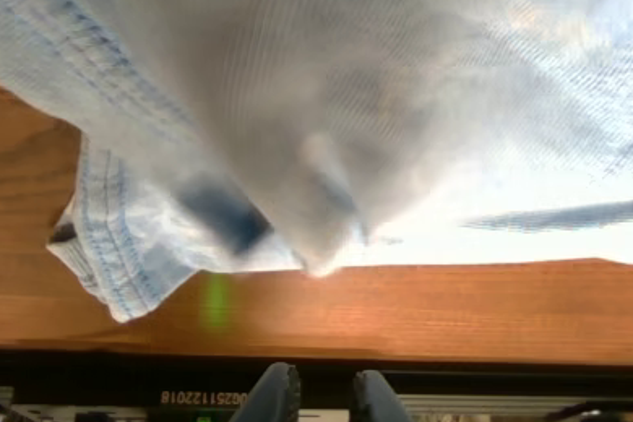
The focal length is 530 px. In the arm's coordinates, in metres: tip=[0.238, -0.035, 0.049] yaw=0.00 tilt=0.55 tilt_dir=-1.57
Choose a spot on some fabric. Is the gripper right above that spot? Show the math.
Fabric: at (364, 86)
Spot straight below the gripper: (324, 231)
Offset right in the picture ≈ 0.006 m
Offset up in the picture ≈ 0.034 m
Picture right, in the arm's axes = (cos(yaw), sin(yaw)) = (cos(0.00), sin(0.00)) = (1.000, 0.000)
Picture up, in the arm's axes = (-sin(yaw), cos(yaw)) = (0.000, 1.000)
Move = offset right * picture right + offset up * picture up = 0.006 * (1.000, 0.000) + 0.034 * (0.000, 1.000) = (0.006, 0.034) m
Goal = tip + move = (0.238, -0.035) + (0.006, 0.034) = (0.244, -0.001) m
Distance to move = sqrt(0.006^2 + 0.034^2) = 0.035 m
Lined up (within 0.02 m)? 0.035 >= 0.02, so no
